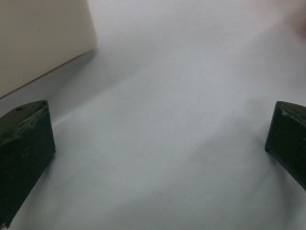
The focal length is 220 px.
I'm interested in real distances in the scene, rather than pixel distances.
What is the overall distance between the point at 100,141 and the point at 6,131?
0.039 m

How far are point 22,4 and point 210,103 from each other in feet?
0.278

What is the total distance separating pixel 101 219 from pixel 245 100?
0.254 feet

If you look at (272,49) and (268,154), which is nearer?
(268,154)

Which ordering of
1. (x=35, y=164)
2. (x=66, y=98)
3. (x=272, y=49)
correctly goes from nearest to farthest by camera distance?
(x=35, y=164) < (x=66, y=98) < (x=272, y=49)

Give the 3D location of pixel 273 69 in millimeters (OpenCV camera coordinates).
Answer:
(59, -22, 110)

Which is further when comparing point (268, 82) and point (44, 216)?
point (268, 82)

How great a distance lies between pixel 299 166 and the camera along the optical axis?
0.240 feet

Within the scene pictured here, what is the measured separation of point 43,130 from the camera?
76 mm

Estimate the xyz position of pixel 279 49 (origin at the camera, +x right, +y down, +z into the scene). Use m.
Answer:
(0.069, -0.036, 0.122)

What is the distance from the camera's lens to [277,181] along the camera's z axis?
0.085 metres

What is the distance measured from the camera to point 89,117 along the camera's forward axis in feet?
0.302

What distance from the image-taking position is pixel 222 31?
4.92 inches

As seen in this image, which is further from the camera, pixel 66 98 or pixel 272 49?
pixel 272 49

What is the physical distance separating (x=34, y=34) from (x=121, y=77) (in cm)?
3.9

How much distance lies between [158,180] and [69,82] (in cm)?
5.7

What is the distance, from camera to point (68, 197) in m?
0.078

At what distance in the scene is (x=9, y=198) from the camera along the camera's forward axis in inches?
2.38

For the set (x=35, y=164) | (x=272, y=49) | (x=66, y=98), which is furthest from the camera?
(x=272, y=49)

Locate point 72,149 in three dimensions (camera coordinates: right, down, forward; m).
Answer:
(-0.031, 0.013, 0.085)

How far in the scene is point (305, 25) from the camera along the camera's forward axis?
13.1 cm

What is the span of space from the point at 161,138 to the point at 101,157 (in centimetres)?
2.6

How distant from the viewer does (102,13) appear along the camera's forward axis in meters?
0.125
